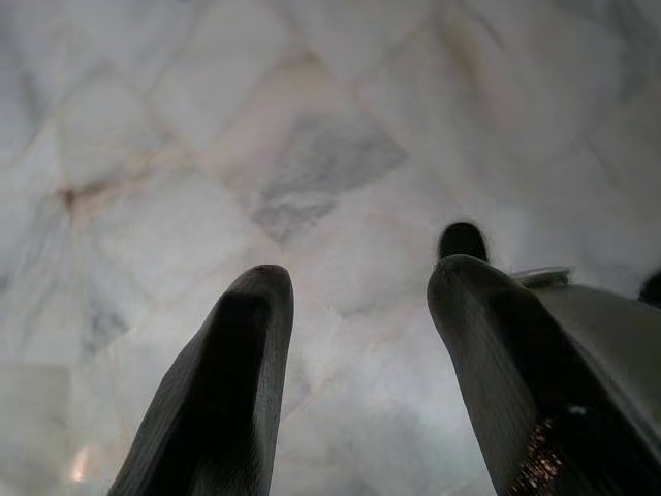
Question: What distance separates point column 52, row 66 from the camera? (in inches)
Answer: It's roughly 33.2 in from the lens.

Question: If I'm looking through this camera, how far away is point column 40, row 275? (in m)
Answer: Estimated at 0.815 m.

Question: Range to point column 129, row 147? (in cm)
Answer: Roughly 79.3 cm.

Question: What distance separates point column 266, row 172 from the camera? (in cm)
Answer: Estimated at 70.7 cm.

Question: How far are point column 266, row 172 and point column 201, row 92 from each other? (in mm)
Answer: Roughly 210 mm in a straight line.

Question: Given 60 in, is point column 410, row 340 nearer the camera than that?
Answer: Yes

